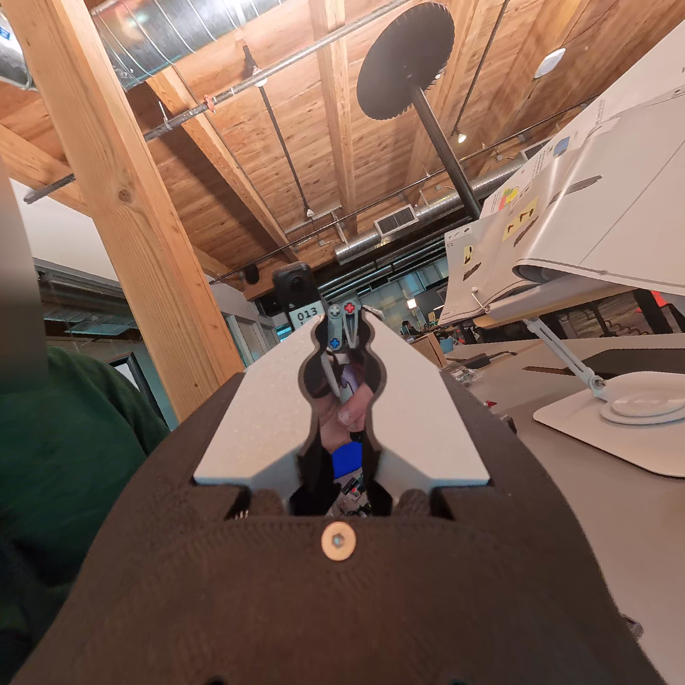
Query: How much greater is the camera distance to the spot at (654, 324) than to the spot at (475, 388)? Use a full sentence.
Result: The spot at (654, 324) is more remote from the camera than the spot at (475, 388) by 1.30 m.
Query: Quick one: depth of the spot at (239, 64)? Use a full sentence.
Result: The spot at (239, 64) lies at roughly 2.31 m from the camera.
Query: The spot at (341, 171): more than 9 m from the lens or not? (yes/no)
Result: No
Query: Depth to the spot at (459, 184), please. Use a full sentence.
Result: Looking through the camera, the spot at (459, 184) is about 1.11 m away.
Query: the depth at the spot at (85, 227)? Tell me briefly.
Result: The spot at (85, 227) sits 2.51 m from the camera.
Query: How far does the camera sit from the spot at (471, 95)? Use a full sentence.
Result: The camera sees the spot at (471, 95) at a depth of 3.84 m.
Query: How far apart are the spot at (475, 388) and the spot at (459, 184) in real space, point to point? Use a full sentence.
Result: The straight-line distance between the spot at (475, 388) and the spot at (459, 184) is 0.84 m.
